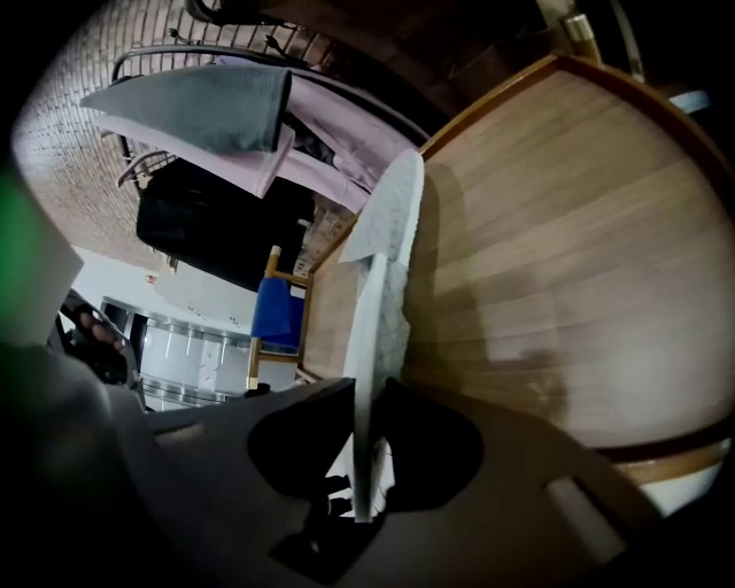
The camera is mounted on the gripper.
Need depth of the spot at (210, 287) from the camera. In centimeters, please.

123.4 cm, roughly.

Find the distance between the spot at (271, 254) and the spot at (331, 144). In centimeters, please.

Straight line: 32.7 cm.

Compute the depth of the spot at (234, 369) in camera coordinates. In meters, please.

1.957 m from the camera.

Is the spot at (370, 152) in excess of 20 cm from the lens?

yes

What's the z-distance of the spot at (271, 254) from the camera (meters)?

Estimated at 0.454 m.

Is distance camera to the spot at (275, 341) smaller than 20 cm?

no

